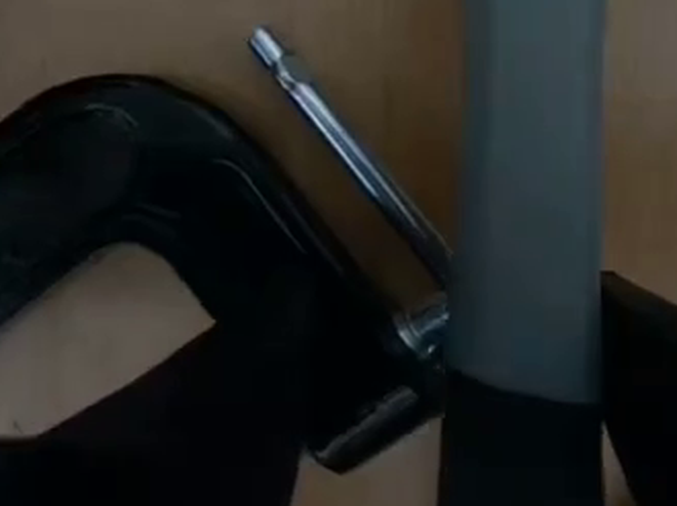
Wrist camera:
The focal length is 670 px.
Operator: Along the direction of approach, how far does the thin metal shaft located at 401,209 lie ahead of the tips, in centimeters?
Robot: Around 0.7 centimeters to go.
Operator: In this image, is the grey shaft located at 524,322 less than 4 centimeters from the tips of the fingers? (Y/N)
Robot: Y
